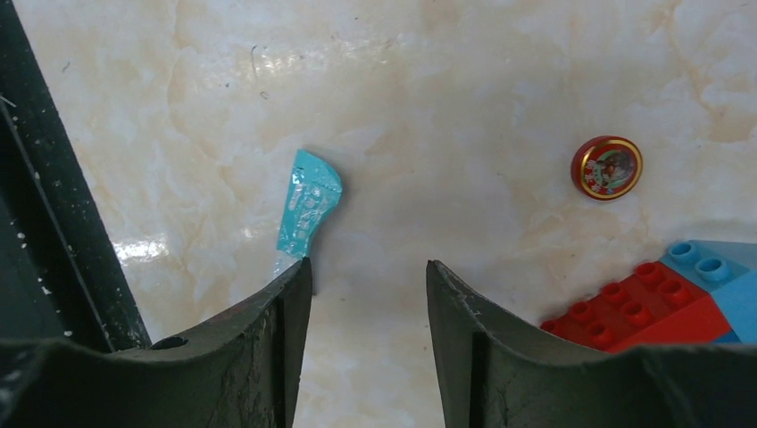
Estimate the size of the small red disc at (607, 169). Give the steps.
Physical size ≈ 2.6 cm
Edge pixels: (607, 135), (607, 200)
Apparent size = 200 - 135 = 65 px
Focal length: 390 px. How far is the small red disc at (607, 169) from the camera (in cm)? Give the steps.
Distance = focal length · physical size / apparent size = 390 · 2.6 / 65 = 15.6 cm
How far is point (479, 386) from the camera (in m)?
0.075
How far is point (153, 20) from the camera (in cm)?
15.4
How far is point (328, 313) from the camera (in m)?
0.189
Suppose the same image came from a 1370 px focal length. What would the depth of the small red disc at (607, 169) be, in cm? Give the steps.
Distance = focal length · physical size / apparent size = 1370 · 2.6 / 65 = 54.8 cm
